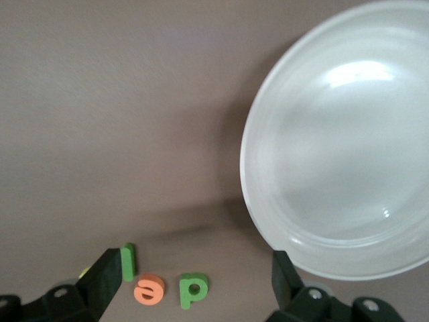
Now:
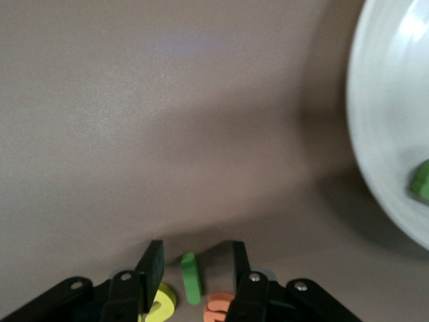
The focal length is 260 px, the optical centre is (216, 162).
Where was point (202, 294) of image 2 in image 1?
[135, 274]
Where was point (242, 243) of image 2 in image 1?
[167, 240]
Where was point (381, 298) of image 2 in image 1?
[264, 288]
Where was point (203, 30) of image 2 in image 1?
[153, 87]
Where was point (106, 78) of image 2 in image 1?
[77, 111]
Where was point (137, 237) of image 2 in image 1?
[90, 228]
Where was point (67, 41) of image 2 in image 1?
[49, 79]
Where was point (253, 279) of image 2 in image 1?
on the gripper
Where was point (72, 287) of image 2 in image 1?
on the gripper
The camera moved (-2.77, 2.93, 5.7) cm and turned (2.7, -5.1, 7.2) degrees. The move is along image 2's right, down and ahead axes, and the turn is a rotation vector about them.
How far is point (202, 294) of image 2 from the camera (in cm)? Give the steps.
Same point in image 1: (135, 274)
Lens distortion: small
With the camera's turn undone = (135, 274) rotated by (-2.7, 5.1, -7.2) degrees = (174, 294)
Shift in x = 174 - 202 = -28 px
Pixels from centre = 174 - 216 = -42 px
Depth = (focal length * move right - pixels from centre * move ahead) / shift = (260 * (-2.77) - (-42) * 5.7) / (-28) = (-720.2 - (-239.4)) / (-28) = -480.8 / (-28) = 17.2 cm
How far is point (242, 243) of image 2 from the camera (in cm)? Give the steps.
Same point in image 1: (167, 240)
Lens distortion: small
With the camera's turn undone = (167, 240) rotated by (-2.7, 5.1, -7.2) degrees = (201, 257)
Shift in x = 201 - 242 = -41 px
Pixels from centre = 201 - 216 = -15 px
Depth = (focal length * move right - pixels from centre * move ahead) / shift = (260 * (-2.77) - (-15) * 5.7) / (-41) = (-720.2 - (-85.5)) / (-41) = -634.7 / (-41) = 15.5 cm
